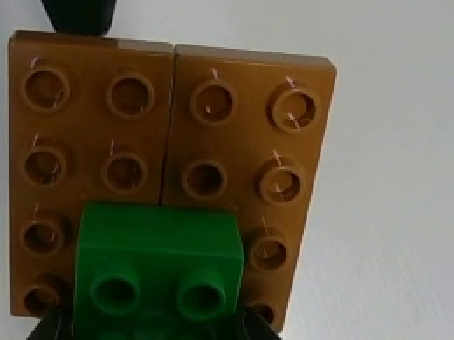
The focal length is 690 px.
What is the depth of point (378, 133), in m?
0.390
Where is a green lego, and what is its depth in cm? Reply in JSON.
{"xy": [154, 297], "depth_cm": 13.1}
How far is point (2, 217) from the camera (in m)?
0.382
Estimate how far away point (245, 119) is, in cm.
13.6
